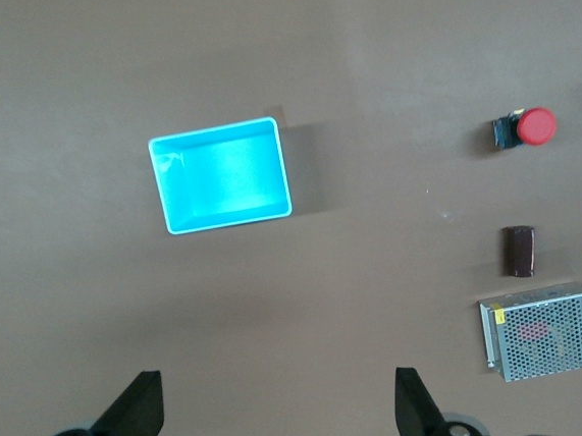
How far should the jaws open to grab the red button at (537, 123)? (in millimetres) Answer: 41 millimetres.
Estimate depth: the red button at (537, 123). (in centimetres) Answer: 41.3 centimetres.
